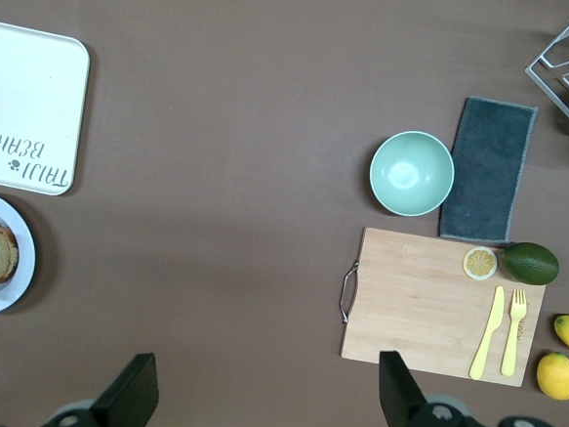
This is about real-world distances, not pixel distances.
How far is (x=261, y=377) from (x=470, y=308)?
0.391 meters

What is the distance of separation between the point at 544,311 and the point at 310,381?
43.2 cm

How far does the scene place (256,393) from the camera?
2.232ft

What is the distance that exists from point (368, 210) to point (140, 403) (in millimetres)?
553

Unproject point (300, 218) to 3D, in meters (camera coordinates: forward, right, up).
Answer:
(0.650, 0.027, -0.009)

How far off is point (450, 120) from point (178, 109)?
458 millimetres

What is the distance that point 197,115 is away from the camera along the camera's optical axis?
0.643 metres

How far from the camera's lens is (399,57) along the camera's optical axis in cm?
62.1

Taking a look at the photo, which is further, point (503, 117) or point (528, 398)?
point (528, 398)

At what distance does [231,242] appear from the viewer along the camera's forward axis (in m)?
0.658

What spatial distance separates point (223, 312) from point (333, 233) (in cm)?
24.0

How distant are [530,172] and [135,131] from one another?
2.217ft

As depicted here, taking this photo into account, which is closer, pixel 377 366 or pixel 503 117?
pixel 503 117

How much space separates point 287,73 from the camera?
631 millimetres

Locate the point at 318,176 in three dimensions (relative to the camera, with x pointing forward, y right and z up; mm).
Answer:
(643, 58, 63)

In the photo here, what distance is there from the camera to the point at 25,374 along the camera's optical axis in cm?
69.6

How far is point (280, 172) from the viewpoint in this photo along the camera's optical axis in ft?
2.116

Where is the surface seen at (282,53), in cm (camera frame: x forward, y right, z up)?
(62.8, -0.3, 26.5)

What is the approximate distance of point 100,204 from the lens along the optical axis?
663mm

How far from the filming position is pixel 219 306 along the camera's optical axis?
2.194 ft
